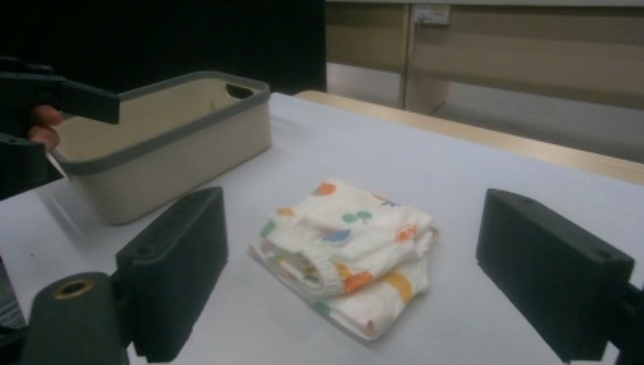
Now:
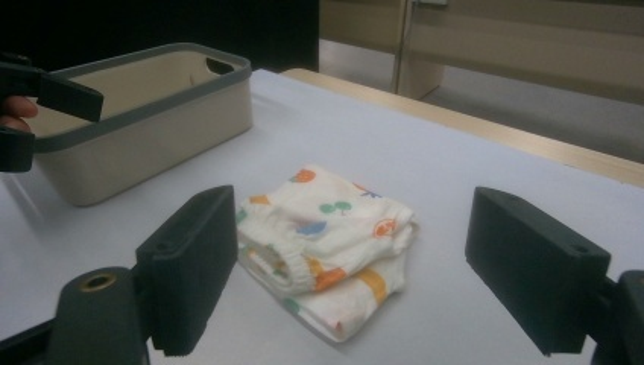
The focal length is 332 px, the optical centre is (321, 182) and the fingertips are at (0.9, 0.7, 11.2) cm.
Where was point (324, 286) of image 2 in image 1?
[353, 289]
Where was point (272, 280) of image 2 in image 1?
[303, 285]
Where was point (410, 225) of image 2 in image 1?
[431, 230]
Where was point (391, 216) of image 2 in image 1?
[412, 222]
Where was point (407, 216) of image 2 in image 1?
[427, 222]
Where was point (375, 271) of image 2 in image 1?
[400, 274]
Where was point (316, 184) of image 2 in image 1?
[337, 196]
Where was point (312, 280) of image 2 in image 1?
[341, 283]
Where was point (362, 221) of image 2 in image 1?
[384, 228]
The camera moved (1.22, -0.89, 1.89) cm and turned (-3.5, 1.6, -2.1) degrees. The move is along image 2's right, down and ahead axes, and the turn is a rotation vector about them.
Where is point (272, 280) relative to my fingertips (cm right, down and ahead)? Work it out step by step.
Match in image 1: (303, 285)
Lens distortion: small
Without the rotation = (303, 285) rotated by (3.5, -1.6, 2.1) degrees = (291, 262)
Disparity in x = 291 - 272 = 19 px
Pixels from centre = 291 - 321 = -30 px
Depth = (focal length · move right - pixels from centre · move ahead) / disparity = (332 · 1.22 - (-30) · 1.89) / 19 = (405.04 - (-56.7)) / 19 = 461.74 / 19 = 24.3 cm
Right of the camera = (x - centre x) · depth / focal length = (272 - 321) · 24.3 / 332 = -3.6 cm
Down from the camera = (y - centre y) · depth / focal length = (280 - 182) · 24.3 / 332 = 7.2 cm
From the fingertips = (right, down, depth) - fingertips = (-3.6, 7.2, 24.3) - (0.9, 0.7, 11.2) = (-4.5, 6.5, 13.1) cm
Between the fingers? no
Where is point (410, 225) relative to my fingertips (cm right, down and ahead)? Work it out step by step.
Match in image 1: (431, 230)
Lens distortion: small
Without the rotation = (431, 230) rotated by (3.5, -1.6, 2.1) degrees = (419, 213)
Disparity in y = 213 - 225 = -12 px
Pixels from centre = 213 - 182 = 31 px
Depth = (focal length · move down - pixels from centre · move ahead) / disparity = (332 · (-0.89) - 31 · 1.89) / (-12) = (-295.48 - 58.59) / (-12) = -354.07 / (-12) = 29.5 cm
Right of the camera = (x - centre x) · depth / focal length = (410 - 321) · 29.5 / 332 = 7.9 cm
Down from the camera = (y - centre y) · depth / focal length = (225 - 182) · 29.5 / 332 = 3.8 cm
From the fingertips = (right, down, depth) - fingertips = (7.9, 3.8, 29.5) - (0.9, 0.7, 11.2) = (7.0, 3.1, 18.3) cm
Between the fingers? no
